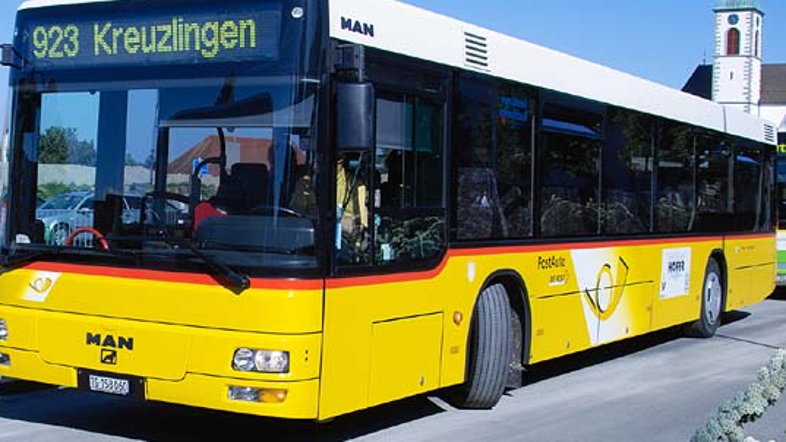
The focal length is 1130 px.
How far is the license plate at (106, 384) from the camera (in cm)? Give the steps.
Opposite edges: (87, 382), (130, 388)
Physical size ≈ 25.3 cm
Size in the image = √((130 − 87)² + (388 − 382)²) = 43 px
Distance from the camera = focal length × physical size / size in the image = 1130 × 25.3 / 43 = 664.9 cm
